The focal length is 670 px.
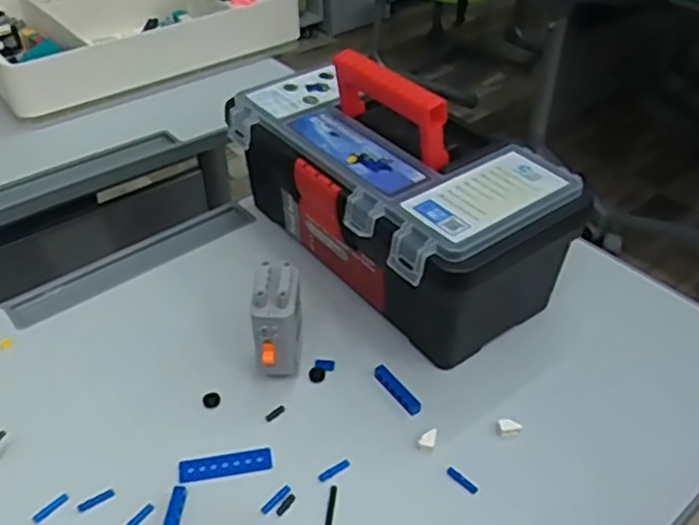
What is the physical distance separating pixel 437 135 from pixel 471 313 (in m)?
0.159

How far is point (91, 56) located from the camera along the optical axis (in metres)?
0.862

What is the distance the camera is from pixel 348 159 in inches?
21.50

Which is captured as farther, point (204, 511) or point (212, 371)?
point (212, 371)

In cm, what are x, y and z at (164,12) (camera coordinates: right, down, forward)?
(-28.8, -38.8, 104.7)

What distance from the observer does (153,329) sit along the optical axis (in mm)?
575

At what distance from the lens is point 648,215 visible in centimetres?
151.1

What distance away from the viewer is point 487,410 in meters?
0.583

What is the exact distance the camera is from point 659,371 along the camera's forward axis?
0.566 metres

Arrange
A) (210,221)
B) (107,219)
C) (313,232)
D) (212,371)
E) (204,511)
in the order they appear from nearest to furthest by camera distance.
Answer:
1. (204,511)
2. (212,371)
3. (313,232)
4. (210,221)
5. (107,219)

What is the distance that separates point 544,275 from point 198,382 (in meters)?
0.292

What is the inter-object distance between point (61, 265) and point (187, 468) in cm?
134.4

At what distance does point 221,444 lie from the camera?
48.6cm

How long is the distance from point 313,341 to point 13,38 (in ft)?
2.399

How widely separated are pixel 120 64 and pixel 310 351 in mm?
556

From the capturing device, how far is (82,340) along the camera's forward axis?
1.849ft

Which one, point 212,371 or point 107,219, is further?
point 107,219

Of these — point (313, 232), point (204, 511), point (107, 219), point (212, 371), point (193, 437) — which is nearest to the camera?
point (204, 511)

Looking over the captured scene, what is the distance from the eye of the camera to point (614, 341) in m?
0.578

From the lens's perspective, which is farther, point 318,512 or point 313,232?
point 313,232

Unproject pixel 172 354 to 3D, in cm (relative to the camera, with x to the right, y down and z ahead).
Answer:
(-14.6, 7.6, 55.6)

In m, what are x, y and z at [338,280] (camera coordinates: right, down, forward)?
(-0.010, 0.016, 0.610)

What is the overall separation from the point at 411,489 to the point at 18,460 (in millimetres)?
274
